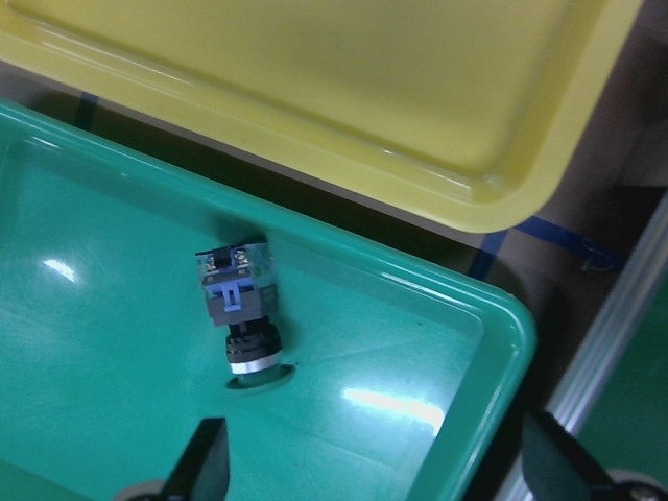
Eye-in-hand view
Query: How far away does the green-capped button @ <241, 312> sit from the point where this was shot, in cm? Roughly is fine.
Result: I'd say 24 cm.
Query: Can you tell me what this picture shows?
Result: A small, mostly black component with a green round end and a white ring lies in a green tray, with a yellow tray beside it and dark gripper tips at the bottom edge.
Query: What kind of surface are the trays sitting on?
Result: They are on a dark surface with strips of blue tape on it.
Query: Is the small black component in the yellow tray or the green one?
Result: Green
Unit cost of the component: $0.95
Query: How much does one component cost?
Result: One component costs $0.95.
